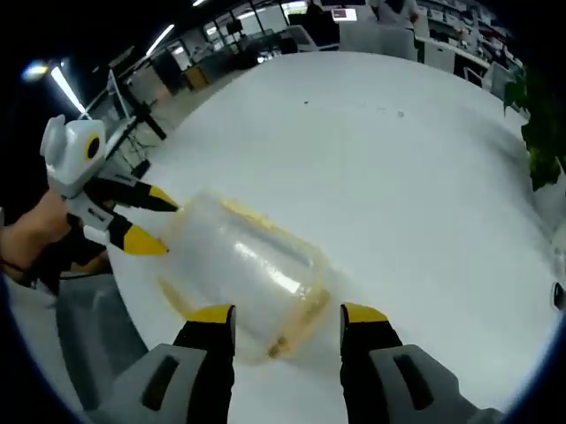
> Next: the point at [355, 165] or the point at [325, 333], which is closer to the camera?
The point at [325, 333] is nearer.
> distance camera the point at [432, 143]
No need to be exact.
It's about 9 inches away.
> Which one is more in the foreground, the container seen at [243, 271] or the point at [310, 119]?
The container seen at [243, 271] is nearer the lens.
> Is the point at [220, 320] at less than 6 inches from the camera? Return a boolean.
True
> Does the point at [261, 87] appear closer to the camera than the point at [237, 344] in this picture? Return a boolean.
False
> What's the length of the vector from the container seen at [243, 271] to the point at [325, 333]? No need to be exact.
Around 5 inches.
